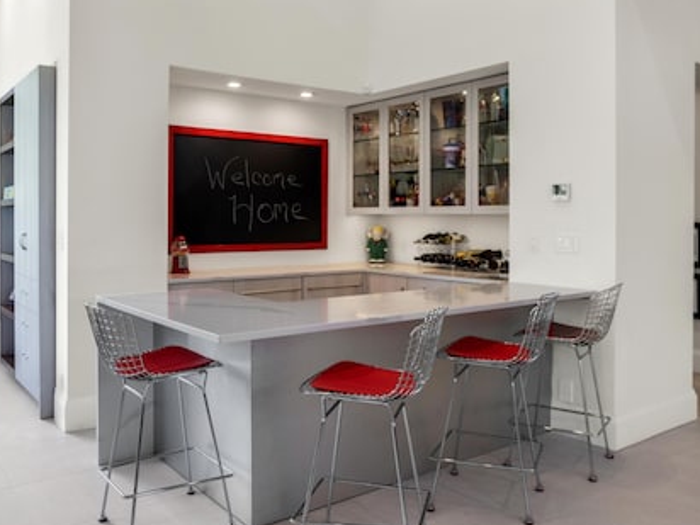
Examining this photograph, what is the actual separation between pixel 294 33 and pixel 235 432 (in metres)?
3.21

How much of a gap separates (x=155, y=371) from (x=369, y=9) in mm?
3765

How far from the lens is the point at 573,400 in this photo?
3928 mm

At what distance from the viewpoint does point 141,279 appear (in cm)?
432

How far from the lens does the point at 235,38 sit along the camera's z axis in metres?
4.64

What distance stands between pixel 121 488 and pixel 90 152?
6.69 feet

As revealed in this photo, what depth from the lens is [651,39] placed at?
384 centimetres

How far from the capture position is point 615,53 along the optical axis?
362 cm

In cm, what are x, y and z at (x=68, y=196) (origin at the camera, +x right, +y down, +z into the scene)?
(-173, -41, 404)

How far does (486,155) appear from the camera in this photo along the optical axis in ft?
15.4

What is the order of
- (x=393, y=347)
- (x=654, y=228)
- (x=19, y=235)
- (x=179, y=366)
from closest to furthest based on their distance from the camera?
(x=179, y=366) → (x=393, y=347) → (x=654, y=228) → (x=19, y=235)

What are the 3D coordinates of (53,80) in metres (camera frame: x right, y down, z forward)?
(-1.94, -1.19, 4.27)

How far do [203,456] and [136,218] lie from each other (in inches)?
70.8

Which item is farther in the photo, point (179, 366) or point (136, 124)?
point (136, 124)

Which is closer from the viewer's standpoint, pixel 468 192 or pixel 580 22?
pixel 580 22

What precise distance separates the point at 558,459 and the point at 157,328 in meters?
2.27

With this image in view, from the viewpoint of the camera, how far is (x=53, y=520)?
2.89m

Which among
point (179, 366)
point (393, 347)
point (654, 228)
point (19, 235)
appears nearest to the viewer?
point (179, 366)

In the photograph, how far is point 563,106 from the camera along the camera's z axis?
3887 mm

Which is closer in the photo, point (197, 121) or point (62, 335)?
point (62, 335)

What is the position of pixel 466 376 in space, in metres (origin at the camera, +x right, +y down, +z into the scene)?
(0.63, 0.61, 3.56)

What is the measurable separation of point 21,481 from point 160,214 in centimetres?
181

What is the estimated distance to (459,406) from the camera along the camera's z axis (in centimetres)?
356
